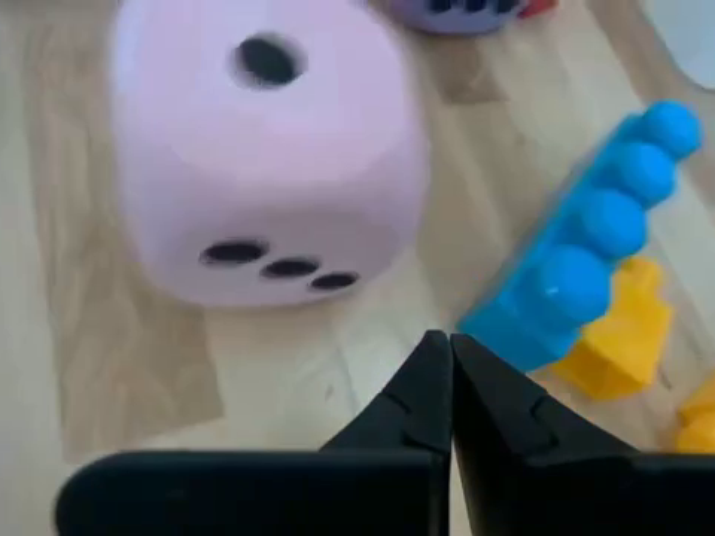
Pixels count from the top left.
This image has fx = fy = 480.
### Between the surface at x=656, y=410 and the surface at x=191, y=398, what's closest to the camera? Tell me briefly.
Looks like the surface at x=191, y=398.

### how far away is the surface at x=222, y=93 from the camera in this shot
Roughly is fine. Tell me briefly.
Somewhere near 12 centimetres.

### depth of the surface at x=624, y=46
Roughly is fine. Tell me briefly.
Depth: 29 centimetres.

